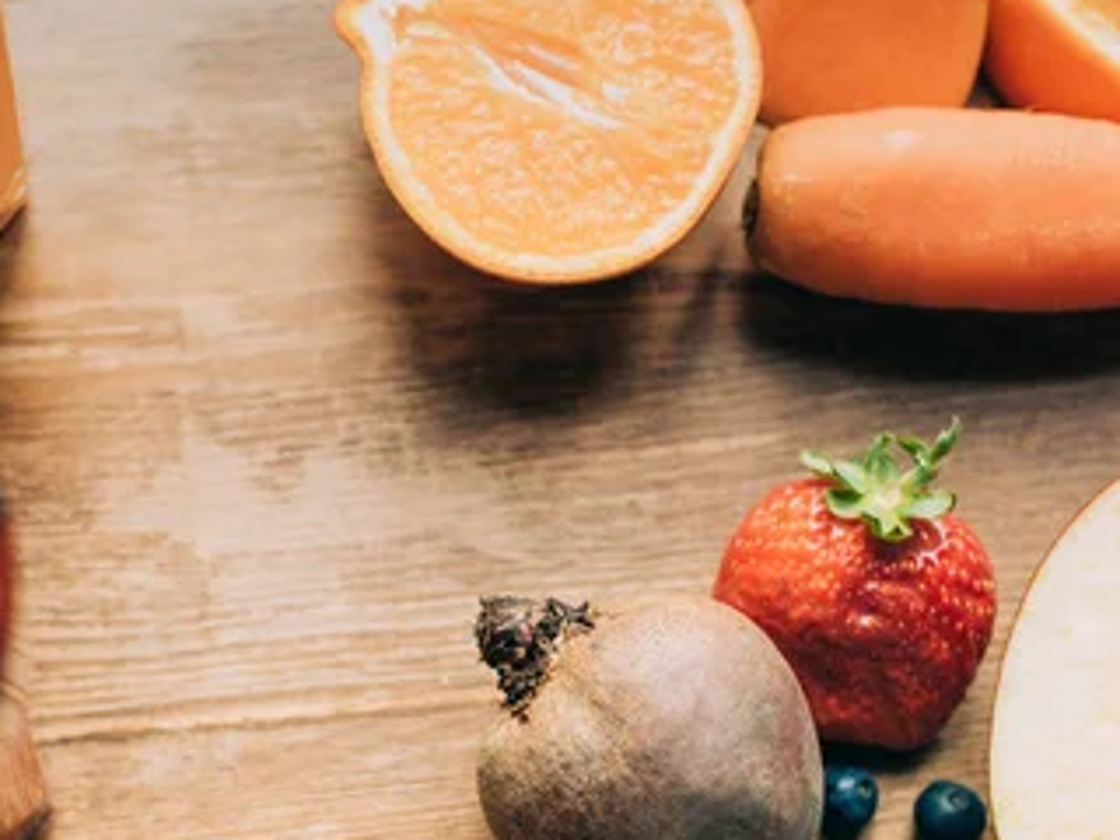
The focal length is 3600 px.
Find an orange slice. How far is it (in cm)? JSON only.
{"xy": [551, 85], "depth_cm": 62.4}
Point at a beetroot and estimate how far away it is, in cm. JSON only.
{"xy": [659, 771], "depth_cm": 58.6}
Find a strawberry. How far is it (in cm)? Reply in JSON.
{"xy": [869, 589], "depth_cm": 60.7}
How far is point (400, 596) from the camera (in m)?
0.63
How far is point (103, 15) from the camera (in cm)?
64.9
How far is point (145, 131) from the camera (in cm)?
64.6
